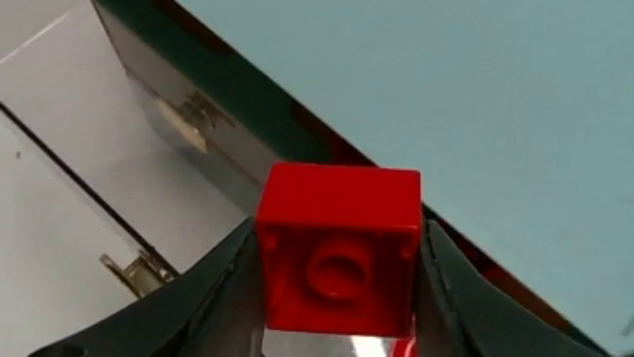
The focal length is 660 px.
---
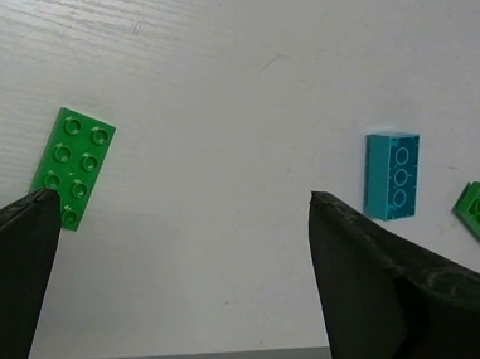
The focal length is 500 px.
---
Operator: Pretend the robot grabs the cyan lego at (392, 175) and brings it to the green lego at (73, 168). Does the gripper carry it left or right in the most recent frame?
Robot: Left
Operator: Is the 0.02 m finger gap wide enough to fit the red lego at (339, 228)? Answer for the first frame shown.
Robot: No
